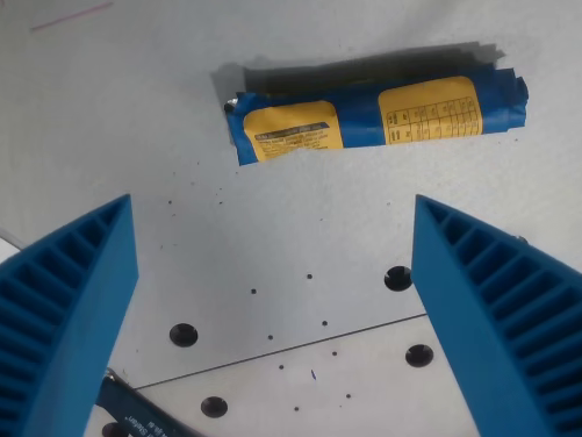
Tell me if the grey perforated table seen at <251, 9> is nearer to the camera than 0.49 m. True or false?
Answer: True
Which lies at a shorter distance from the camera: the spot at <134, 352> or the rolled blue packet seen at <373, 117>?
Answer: rolled blue packet seen at <373, 117>
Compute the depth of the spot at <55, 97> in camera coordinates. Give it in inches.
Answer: 14.9
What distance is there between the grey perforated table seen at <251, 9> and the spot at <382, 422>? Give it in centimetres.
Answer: 29.3
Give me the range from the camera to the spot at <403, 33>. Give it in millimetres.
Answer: 371
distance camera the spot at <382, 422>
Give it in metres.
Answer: 0.492
